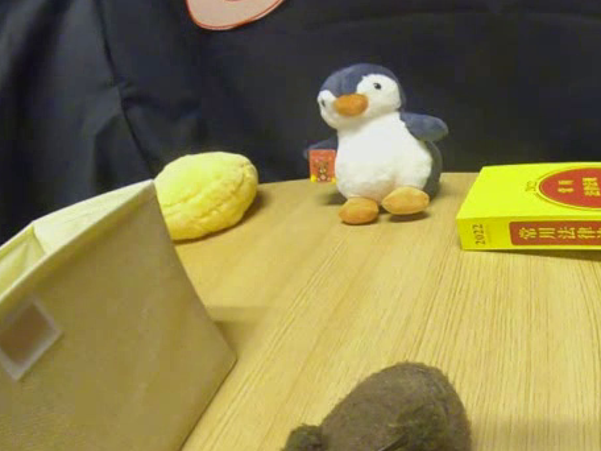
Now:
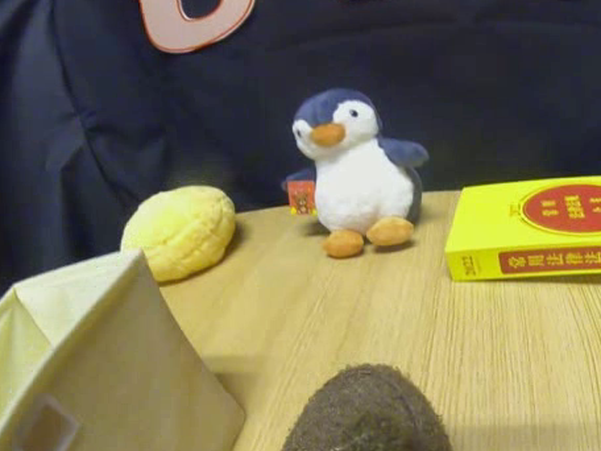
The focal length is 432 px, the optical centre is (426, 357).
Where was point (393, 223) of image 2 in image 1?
[409, 193]
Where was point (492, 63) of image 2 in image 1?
[521, 51]
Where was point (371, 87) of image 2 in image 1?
[397, 66]
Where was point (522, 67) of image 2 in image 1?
[551, 56]
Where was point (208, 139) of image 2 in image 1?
[241, 116]
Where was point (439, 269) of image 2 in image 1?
[450, 238]
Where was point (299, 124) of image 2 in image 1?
[324, 94]
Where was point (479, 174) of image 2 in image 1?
[499, 156]
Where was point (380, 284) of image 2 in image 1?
[389, 249]
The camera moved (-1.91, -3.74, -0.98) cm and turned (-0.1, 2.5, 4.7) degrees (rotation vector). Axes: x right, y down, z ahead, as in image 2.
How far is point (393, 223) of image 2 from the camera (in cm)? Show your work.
Match in image 1: (409, 193)
Lens distortion: too large to triangulate
Depth by eye ≈ 46.4 cm
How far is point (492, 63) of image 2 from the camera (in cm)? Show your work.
Match in image 1: (521, 51)
Lens distortion: too large to triangulate
Depth by eye ≈ 48.4 cm
